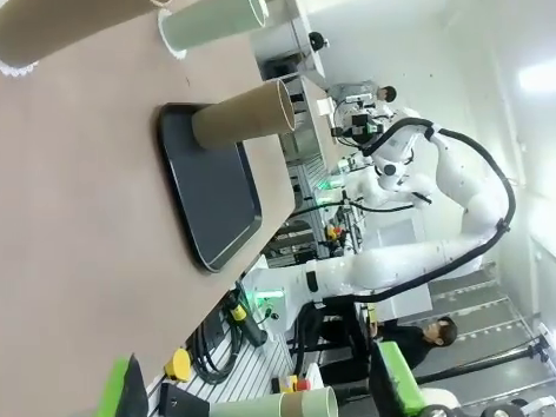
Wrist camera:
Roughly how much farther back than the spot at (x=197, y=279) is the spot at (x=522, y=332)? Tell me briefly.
Roughly 3.539 meters farther from the camera.

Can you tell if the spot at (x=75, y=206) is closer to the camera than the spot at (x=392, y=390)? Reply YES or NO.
NO

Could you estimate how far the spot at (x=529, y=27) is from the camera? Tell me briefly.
Depth: 3.375 meters.

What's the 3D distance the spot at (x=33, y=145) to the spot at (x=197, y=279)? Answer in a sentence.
I get 0.315 meters.

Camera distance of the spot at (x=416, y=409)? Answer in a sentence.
The depth is 0.101 meters.

